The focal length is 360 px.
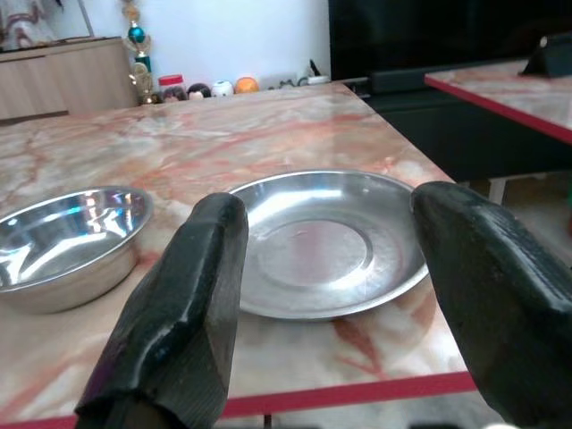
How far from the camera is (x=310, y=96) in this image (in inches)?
33.31

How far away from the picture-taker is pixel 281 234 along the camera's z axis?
0.963 feet

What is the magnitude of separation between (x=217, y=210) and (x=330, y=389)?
0.138 metres

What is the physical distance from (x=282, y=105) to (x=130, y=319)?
2.499ft

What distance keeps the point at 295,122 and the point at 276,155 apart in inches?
6.62

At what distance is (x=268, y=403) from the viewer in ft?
0.605

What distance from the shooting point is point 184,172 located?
459mm

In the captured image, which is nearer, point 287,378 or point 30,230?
point 287,378

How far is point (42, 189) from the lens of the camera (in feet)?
1.477

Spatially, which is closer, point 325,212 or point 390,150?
point 325,212

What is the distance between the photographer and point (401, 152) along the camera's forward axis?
1.487 feet

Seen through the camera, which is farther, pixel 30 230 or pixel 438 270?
pixel 30 230

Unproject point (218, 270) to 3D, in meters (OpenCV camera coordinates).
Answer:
(-0.012, 0.011, 0.064)

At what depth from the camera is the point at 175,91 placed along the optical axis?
1.503m

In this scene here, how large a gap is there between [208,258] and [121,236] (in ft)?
0.845

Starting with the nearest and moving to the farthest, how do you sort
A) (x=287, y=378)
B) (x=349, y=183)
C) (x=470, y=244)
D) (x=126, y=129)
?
(x=470, y=244) < (x=287, y=378) < (x=349, y=183) < (x=126, y=129)

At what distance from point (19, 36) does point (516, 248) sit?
5.871 feet

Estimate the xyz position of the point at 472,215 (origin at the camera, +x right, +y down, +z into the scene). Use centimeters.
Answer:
(3.8, 0.1, 7.2)

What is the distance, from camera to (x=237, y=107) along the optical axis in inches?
31.20

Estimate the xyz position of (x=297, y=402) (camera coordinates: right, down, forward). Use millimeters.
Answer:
(7, 99, 184)

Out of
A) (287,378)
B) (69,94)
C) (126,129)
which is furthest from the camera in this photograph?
(69,94)

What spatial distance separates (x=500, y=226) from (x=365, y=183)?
0.262 meters

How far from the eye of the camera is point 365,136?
0.528m
